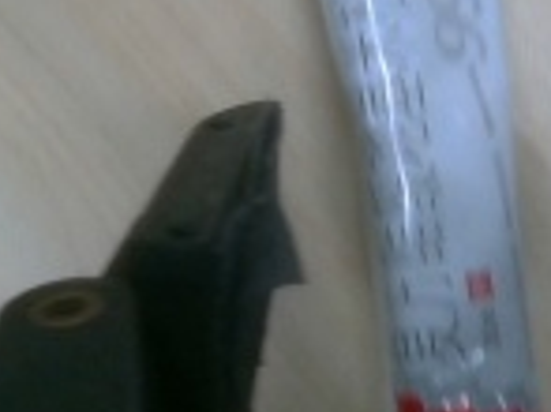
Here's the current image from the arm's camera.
Input: Estimate the camera's range to the spot at (391, 331). Report lengths in inches.
Output: approx. 4.4 inches
Input: Work out which of the red-and-silver tube seen at (425, 166) and the spot at (155, 234) is closer to the camera.
Output: the spot at (155, 234)
Input: What's the camera's distance to the spot at (144, 5)? Report lengths in inches.
Output: approx. 5.0 inches
Input: From the camera's point of view, is the spot at (421, 20) more than 3 inches away? Reply YES or NO.
Output: YES
Input: Give the depth of the spot at (331, 144) relative to the camera. Report lengths in inches.
Output: approx. 5.0 inches
Input: what depth is the spot at (312, 346) at
Report lengths in inches.
Output: approx. 5.1 inches
Input: What is the distance between the camera and the spot at (425, 189)? Report lengths in inches.
Output: approx. 4.3 inches
Input: What distance is there between the spot at (312, 346) and the red-and-silver tube seen at (425, 166)? Report lengths in inches.
Output: approx. 1.5 inches
